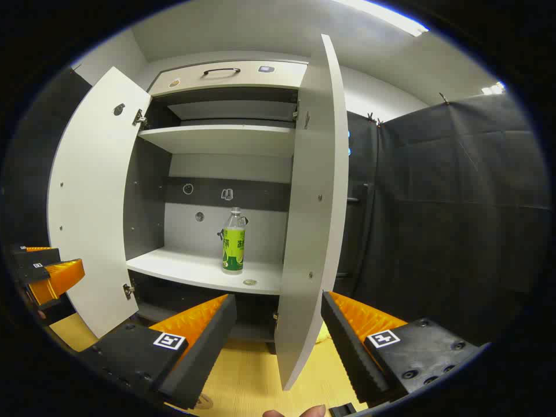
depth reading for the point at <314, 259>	19 cm
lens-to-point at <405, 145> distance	92 cm
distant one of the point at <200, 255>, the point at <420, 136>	The point at <420, 136>
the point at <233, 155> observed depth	69 cm
